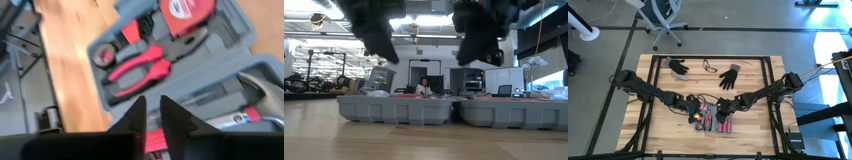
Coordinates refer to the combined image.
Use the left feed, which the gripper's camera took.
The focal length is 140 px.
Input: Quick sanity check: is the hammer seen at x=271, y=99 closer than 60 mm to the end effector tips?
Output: no
